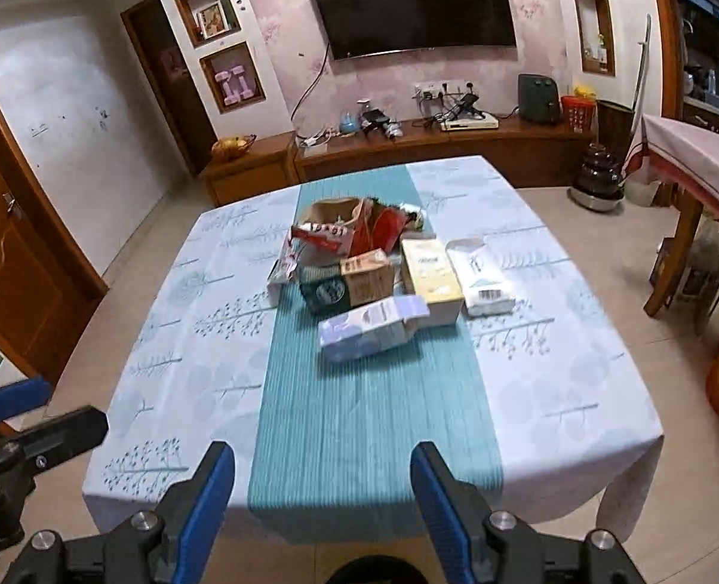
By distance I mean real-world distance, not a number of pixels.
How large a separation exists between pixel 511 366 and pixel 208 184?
1803 mm

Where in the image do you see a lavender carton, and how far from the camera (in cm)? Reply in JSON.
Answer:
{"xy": [372, 326], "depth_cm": 35.5}

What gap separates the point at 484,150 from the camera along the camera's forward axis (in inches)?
70.49

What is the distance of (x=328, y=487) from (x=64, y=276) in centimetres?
246.1

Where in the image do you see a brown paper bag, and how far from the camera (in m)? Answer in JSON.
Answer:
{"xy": [330, 214], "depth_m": 0.588}

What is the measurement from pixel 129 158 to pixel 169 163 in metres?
0.63

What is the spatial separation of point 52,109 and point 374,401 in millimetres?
2769

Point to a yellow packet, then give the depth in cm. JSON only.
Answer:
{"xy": [432, 275], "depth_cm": 39.8}

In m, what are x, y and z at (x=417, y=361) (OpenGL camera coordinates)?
(0.060, -0.070, -0.366)

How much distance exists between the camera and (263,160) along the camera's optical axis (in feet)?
5.55

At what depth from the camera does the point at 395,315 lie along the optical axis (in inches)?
14.08

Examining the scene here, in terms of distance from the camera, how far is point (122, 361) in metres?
1.46

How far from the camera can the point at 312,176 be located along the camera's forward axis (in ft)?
6.15

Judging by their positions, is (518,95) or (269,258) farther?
(518,95)

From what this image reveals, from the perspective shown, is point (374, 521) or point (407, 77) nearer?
point (374, 521)

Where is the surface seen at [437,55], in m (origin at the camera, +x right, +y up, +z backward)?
(0.482, 1.404, -1.787)

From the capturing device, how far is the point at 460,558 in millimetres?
65

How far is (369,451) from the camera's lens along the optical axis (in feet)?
0.98

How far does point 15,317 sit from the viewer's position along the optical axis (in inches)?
54.36

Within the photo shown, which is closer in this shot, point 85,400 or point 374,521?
point 374,521

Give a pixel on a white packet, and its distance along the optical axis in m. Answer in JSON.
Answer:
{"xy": [479, 278], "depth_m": 0.411}
